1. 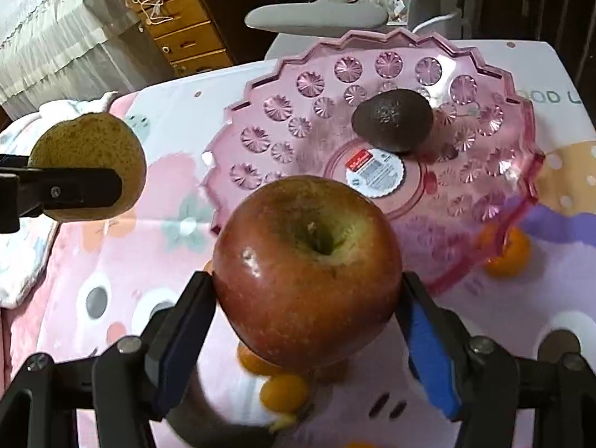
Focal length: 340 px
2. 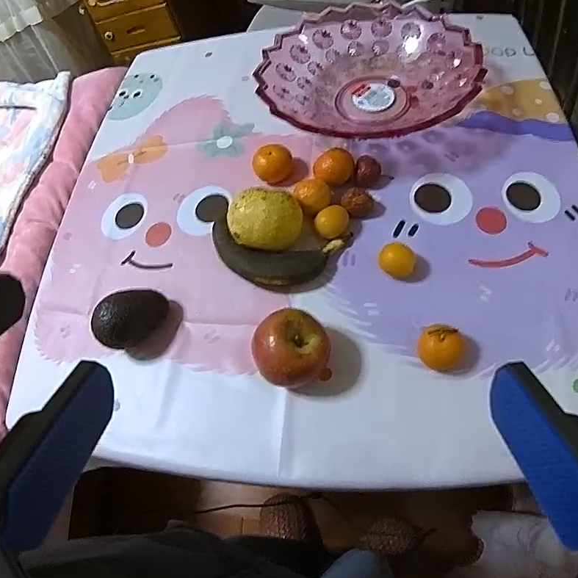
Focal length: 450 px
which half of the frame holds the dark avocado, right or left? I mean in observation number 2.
left

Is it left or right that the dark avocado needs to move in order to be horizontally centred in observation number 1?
left

